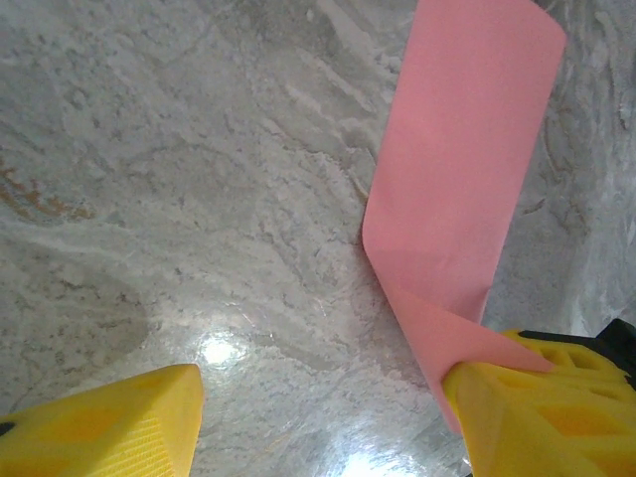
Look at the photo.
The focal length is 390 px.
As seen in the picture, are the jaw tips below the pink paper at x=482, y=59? Yes.
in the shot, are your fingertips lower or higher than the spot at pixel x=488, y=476 Higher.
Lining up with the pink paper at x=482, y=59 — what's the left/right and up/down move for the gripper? Right by 61mm, up by 70mm.
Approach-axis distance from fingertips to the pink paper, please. 100mm.
